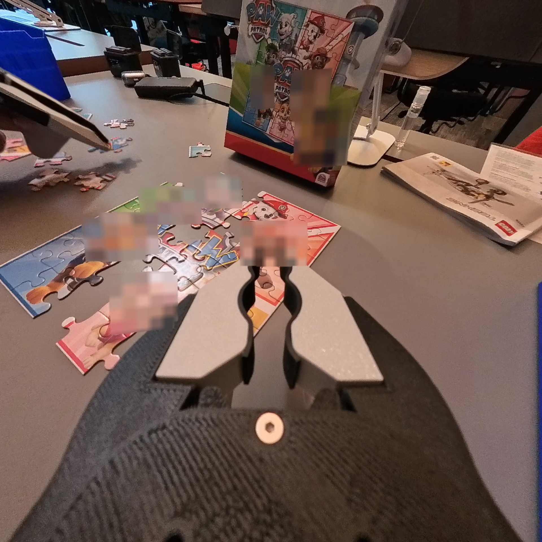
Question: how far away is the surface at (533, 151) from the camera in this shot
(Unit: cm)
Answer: 177.7

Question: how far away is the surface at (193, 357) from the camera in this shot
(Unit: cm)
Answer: 6.9

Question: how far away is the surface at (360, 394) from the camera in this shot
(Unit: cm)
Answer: 6.0

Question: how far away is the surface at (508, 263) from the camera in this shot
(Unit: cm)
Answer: 24.9

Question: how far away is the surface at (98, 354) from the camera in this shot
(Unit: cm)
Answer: 16.7

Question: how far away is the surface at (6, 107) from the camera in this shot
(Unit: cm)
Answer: 23.8

